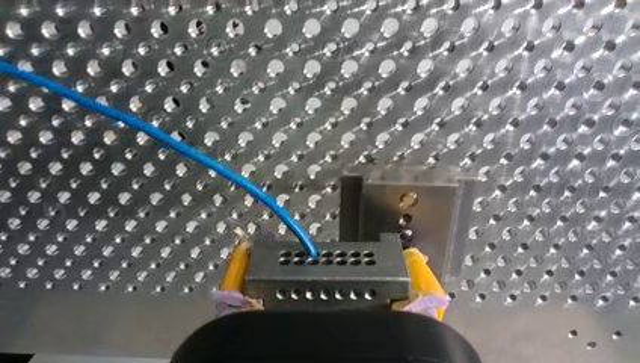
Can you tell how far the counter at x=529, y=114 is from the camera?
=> I'd say 24.9 cm.
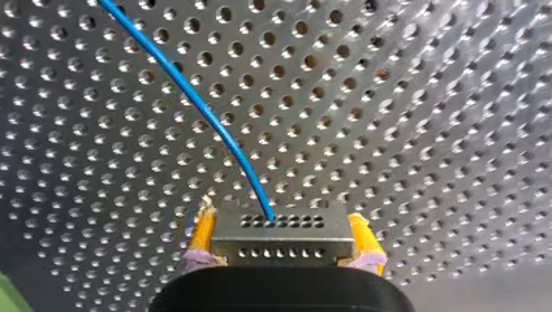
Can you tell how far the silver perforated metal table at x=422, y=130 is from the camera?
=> I'd say 25.4 cm.
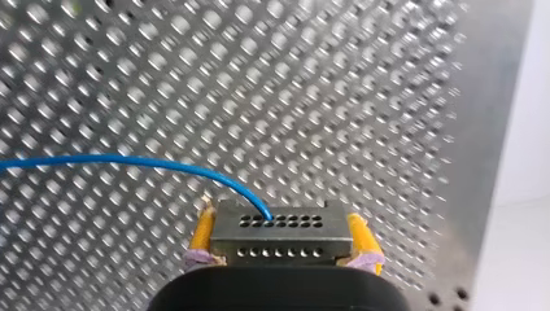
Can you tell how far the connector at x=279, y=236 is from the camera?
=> I'd say 11.4 cm.
